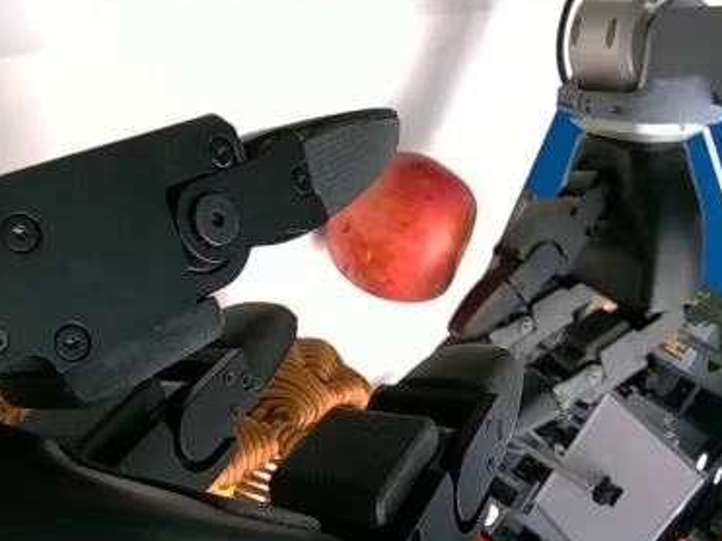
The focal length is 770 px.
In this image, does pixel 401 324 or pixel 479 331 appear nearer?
pixel 479 331

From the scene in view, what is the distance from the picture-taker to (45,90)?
193 millimetres

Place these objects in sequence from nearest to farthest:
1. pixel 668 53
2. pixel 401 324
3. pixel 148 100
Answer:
1. pixel 148 100
2. pixel 668 53
3. pixel 401 324

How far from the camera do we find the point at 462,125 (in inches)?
19.19

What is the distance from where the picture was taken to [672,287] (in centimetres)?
35.5

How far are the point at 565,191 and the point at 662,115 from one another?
0.060 m

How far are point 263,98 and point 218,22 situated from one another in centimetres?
4.4

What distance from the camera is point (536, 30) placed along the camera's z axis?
52.5 centimetres

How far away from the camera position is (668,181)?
350mm

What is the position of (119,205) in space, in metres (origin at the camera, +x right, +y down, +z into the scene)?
(-0.025, -0.007, 0.081)

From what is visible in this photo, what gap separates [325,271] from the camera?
41.5 cm

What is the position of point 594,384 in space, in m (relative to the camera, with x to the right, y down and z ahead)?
(0.117, 0.057, 0.380)

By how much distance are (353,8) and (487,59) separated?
0.183 meters

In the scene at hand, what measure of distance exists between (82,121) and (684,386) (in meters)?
6.108

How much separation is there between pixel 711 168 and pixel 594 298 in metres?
0.932

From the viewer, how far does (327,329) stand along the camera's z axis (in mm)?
461

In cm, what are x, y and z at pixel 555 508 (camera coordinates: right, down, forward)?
(52.4, 64.2, 200.4)

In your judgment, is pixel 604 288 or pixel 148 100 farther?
pixel 604 288

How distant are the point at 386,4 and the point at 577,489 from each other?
1.844 metres

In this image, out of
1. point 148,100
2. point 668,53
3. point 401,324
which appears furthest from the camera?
point 401,324

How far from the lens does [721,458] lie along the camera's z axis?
215.56 inches

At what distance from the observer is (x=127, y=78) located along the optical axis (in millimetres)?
216
